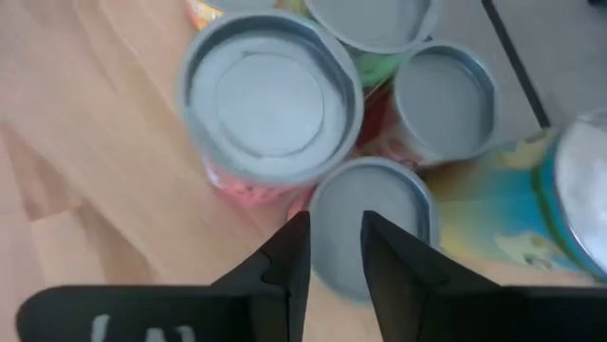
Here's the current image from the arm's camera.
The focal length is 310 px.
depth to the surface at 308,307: 180 mm
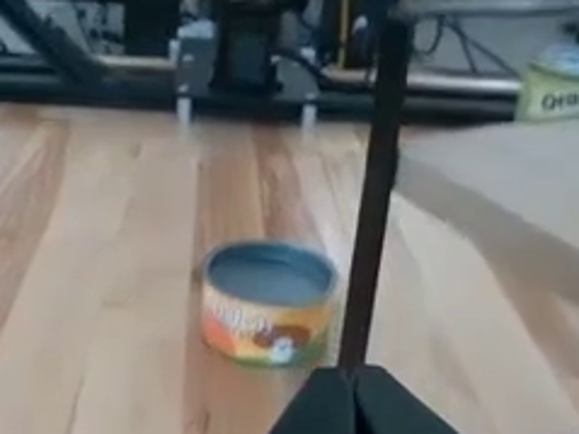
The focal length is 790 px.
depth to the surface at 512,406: 347 mm
